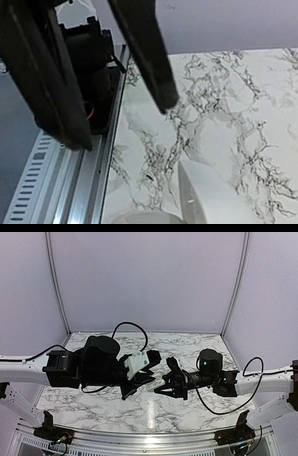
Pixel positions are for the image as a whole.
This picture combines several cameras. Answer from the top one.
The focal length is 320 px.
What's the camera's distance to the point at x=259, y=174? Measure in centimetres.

Its depth is about 38.6 cm.

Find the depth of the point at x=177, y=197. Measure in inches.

About 14.8 in from the camera.

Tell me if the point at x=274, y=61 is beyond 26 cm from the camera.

Yep.

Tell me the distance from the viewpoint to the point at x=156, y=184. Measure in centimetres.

Estimated at 39.6 cm.

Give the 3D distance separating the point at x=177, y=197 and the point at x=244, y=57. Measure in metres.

It comes to 0.372 m.

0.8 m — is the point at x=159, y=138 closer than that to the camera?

Yep.

